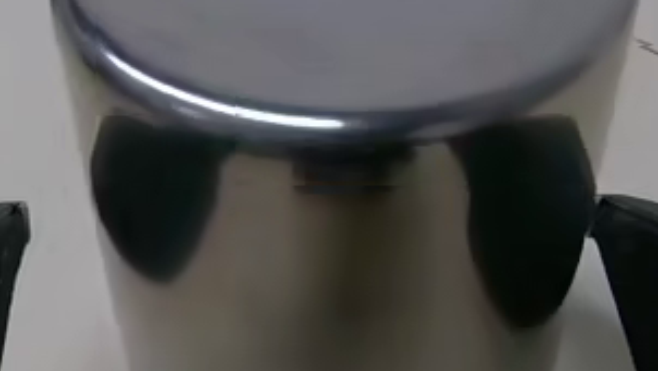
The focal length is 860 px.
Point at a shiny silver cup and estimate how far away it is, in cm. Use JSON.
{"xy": [345, 14], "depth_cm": 7.4}
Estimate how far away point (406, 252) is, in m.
0.072
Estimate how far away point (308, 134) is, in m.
0.066
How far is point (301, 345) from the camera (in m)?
0.080
